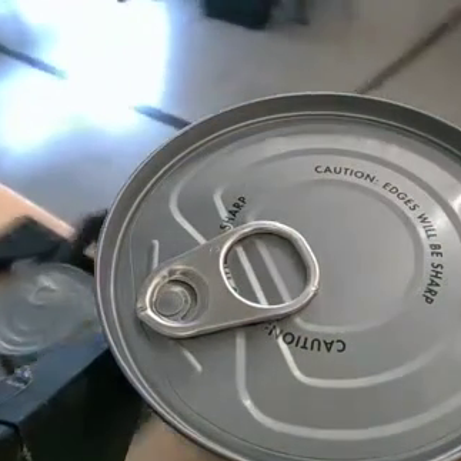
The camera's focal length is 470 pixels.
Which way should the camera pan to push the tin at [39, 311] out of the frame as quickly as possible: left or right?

right

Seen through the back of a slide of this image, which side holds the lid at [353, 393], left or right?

left

